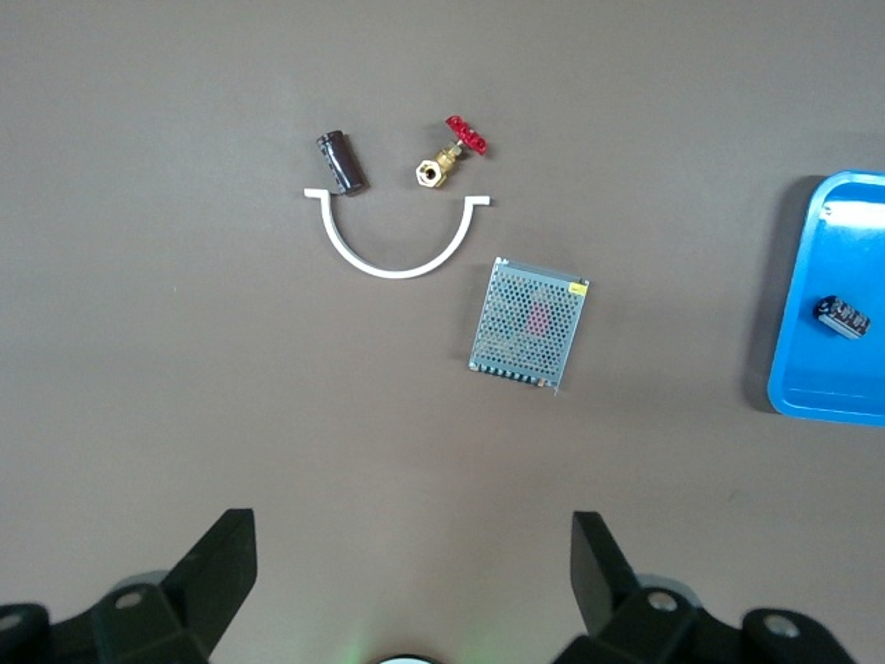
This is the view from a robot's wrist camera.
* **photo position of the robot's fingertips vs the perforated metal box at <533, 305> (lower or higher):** lower
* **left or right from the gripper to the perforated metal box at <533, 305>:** right
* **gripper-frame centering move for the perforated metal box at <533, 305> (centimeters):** 10 to the right, then 6 up
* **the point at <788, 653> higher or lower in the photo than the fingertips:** lower
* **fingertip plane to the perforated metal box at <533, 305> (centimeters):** 42
